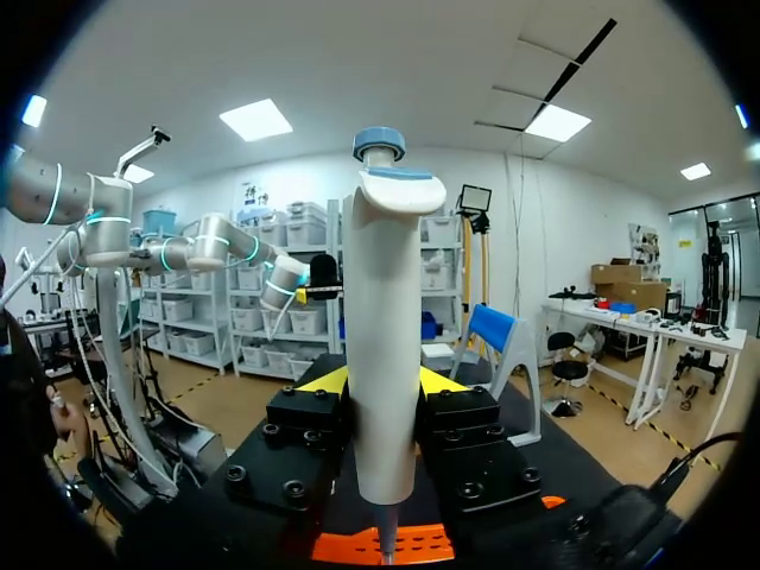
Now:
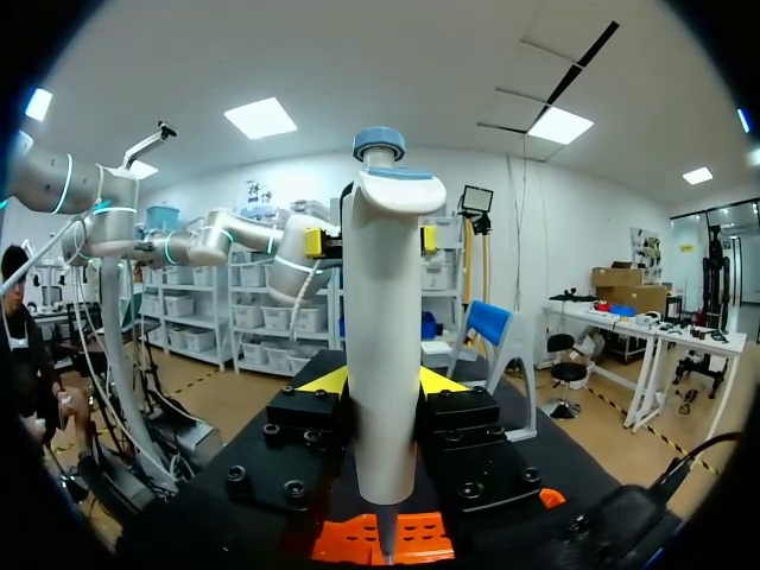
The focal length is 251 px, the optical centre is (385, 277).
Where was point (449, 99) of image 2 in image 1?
[446, 98]
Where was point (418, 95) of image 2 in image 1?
[415, 94]
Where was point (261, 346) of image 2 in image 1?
[261, 349]
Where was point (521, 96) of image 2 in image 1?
[519, 94]
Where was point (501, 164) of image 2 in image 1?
[499, 162]
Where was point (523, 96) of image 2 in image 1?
[520, 94]
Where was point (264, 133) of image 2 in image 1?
[259, 135]
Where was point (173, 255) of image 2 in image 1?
[170, 263]
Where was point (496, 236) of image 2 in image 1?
[495, 235]
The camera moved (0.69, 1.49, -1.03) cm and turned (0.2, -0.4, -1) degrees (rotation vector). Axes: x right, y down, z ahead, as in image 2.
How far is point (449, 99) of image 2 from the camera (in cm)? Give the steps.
Match in image 1: (446, 98)
Lens distortion: too large to triangulate
Depth by eye ≈ 175.2 cm
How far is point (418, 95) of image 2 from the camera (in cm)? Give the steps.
Match in image 1: (415, 94)
Lens distortion: too large to triangulate
Depth by eye ≈ 174.6 cm
